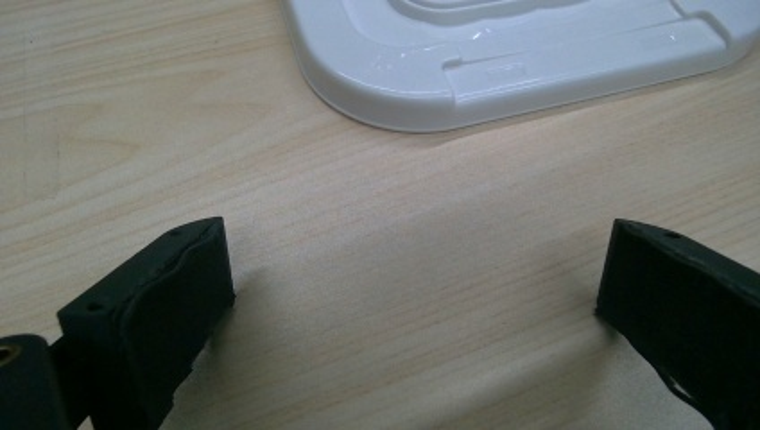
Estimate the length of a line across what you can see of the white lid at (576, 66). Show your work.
Physical size ≈ 14.1 cm
Edge pixels: (302, 66), (725, 66)
Size in the image = 725 − 302 = 423 px
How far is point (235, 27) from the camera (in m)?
0.143
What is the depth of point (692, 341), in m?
0.062
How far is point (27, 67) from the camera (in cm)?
13.6
